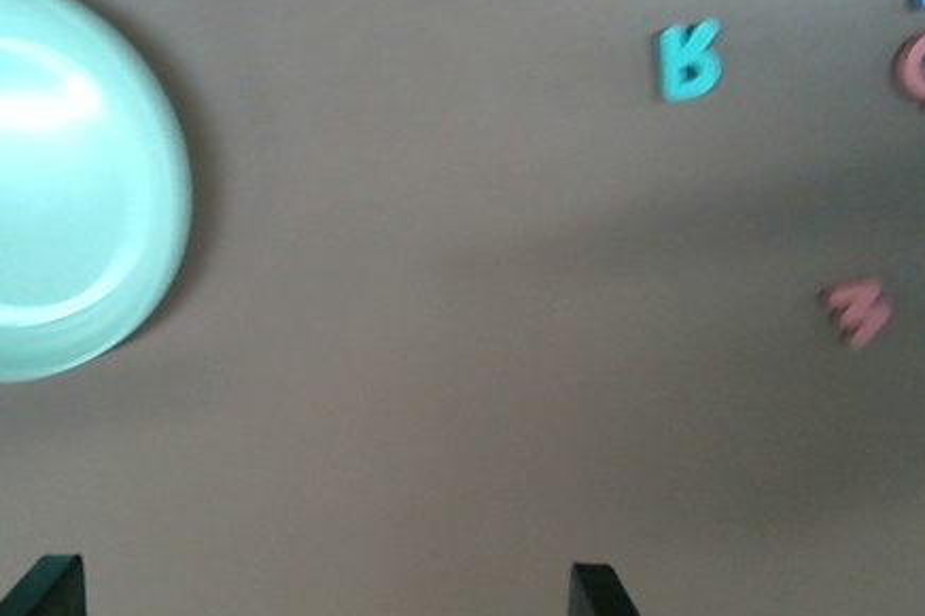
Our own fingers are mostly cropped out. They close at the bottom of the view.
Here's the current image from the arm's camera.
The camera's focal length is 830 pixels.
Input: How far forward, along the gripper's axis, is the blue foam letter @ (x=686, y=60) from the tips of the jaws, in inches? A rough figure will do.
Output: 10 inches
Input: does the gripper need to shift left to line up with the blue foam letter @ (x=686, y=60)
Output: no
